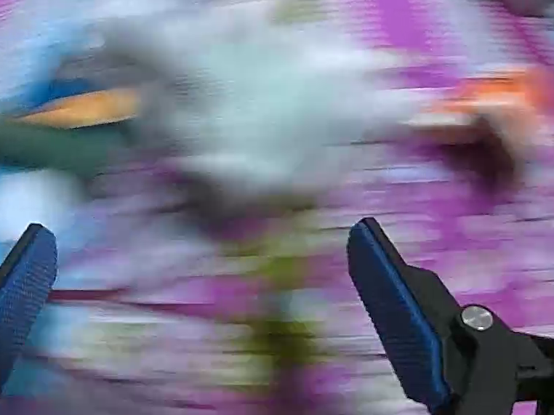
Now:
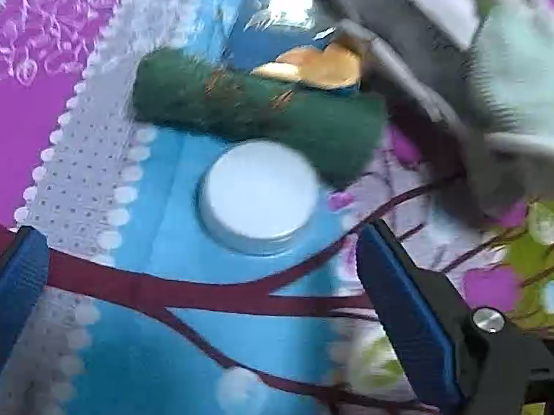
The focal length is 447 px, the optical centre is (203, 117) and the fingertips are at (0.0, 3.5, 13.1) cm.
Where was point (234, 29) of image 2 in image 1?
[54, 80]
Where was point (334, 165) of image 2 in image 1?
[85, 186]
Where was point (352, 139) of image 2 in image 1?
[93, 164]
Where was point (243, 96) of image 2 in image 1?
[26, 135]
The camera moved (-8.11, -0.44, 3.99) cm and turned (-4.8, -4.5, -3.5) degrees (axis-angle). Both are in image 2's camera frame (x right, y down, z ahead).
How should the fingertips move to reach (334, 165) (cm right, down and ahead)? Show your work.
Match in image 1: (85, 186)
Lens distortion: small
Without the rotation = (85, 186) rotated by (4.8, 4.5, 3.5) degrees = (120, 141)
Disparity in x = 120 - 334 = -214 px
Pixels from centre = 120 - 203 = -83 px
Depth = (focal length · move right - pixels from centre · move ahead) / disparity = (447 · (-8.11) - (-83) · 3.99) / (-214) = (-3625.17 - (-331.17)) / (-214) = -3294 / (-214) = 15.4 cm
Right of the camera ≈ 4.7 cm
Down from the camera ≈ 1.7 cm
From the fingertips = (right, down, depth) - fingertips = (4.7, 1.7, 15.4) - (0.0, 3.5, 13.1) = (4.7, -1.8, 2.3) cm
Between the fingers? no
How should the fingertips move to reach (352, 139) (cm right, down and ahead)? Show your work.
Match in image 1: (93, 164)
Lens distortion: small
Without the rotation = (93, 164) rotated by (4.8, 4.5, 3.5) degrees = (129, 120)
Disparity in x = 129 - 352 = -223 px
Pixels from centre = 129 - 203 = -74 px
Depth = (focal length · move right - pixels from centre · move ahead) / disparity = (447 · (-8.11) - (-74) · 3.99) / (-223) = (-3625.17 - (-295.26)) / (-223) = -3329.91 / (-223) = 14.9 cm
Right of the camera ≈ 5.2 cm
Down from the camera ≈ 0.8 cm
From the fingertips = (right, down, depth) - fingertips = (5.2, 0.8, 14.9) - (0.0, 3.5, 13.1) = (5.2, -2.7, 1.8) cm
Between the fingers? no
